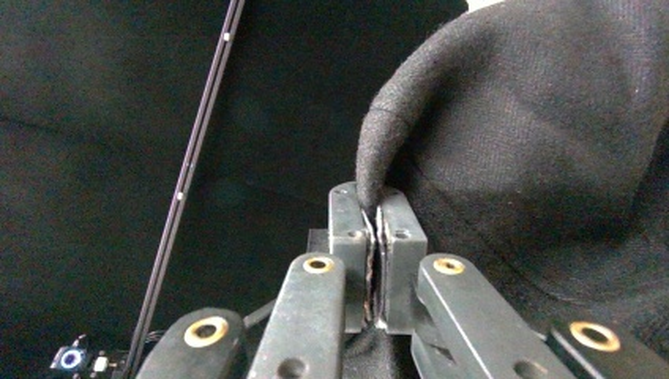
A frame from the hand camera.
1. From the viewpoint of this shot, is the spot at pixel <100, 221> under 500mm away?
Nope.
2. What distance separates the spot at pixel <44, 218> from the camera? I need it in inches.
40.1in.
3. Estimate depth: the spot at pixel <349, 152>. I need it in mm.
1293mm.
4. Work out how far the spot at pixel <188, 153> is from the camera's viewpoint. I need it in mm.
1095mm.
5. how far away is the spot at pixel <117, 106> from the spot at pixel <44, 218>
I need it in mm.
400mm.
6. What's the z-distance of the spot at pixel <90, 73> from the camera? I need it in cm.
98.5cm.
